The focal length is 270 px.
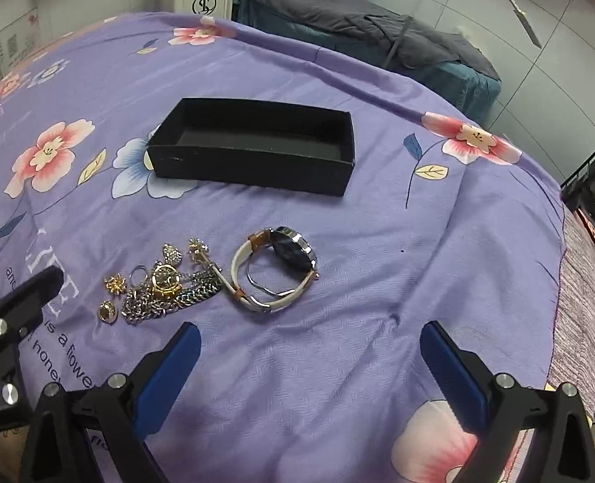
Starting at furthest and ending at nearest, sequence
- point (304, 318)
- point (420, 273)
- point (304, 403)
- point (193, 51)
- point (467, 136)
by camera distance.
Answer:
point (193, 51) > point (467, 136) > point (420, 273) > point (304, 318) > point (304, 403)

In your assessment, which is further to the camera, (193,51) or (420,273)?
(193,51)

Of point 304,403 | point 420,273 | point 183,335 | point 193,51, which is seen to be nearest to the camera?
point 183,335

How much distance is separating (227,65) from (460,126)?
15.60 inches

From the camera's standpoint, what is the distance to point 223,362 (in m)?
0.158

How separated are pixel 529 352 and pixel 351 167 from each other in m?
0.213

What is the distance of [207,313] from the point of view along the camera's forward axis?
0.180m

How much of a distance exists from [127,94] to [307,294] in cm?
41.6

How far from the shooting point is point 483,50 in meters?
0.820

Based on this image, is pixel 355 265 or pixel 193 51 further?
pixel 193 51

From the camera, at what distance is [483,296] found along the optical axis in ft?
0.559

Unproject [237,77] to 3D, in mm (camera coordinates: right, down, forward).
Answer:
(-100, -267, 375)

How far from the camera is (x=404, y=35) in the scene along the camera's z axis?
0.593 meters

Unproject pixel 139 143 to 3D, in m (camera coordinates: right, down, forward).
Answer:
(-0.197, -0.122, 0.278)

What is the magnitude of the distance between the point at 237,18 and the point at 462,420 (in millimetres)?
2008

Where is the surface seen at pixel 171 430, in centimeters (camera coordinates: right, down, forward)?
(-8.2, 12.1, 12.8)

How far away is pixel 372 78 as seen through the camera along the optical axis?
0.398 metres

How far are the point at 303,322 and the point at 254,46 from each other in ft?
1.674

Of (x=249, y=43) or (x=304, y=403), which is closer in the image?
(x=304, y=403)

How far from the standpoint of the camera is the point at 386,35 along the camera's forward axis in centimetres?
62.2

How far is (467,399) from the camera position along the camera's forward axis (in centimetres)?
6.2

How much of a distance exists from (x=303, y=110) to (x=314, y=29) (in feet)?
3.106

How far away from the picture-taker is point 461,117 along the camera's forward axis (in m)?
0.353
